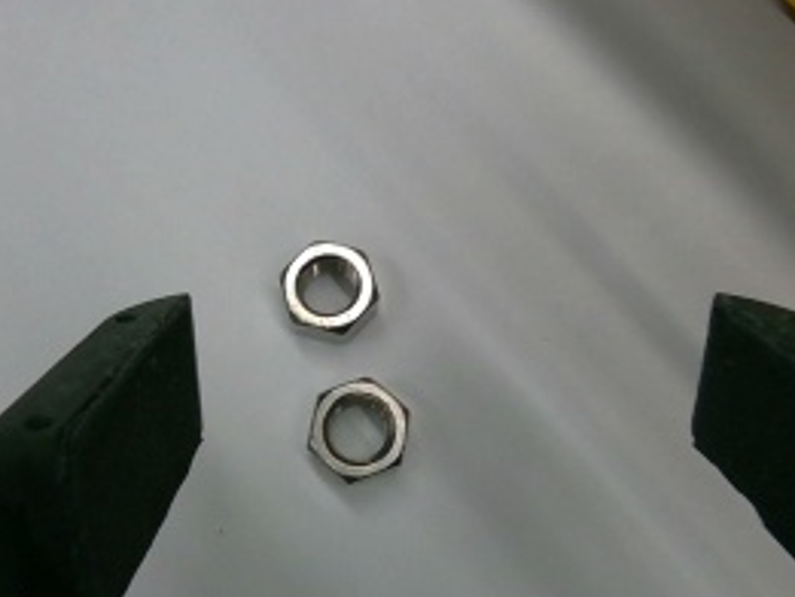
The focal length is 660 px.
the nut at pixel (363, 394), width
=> 0.022m
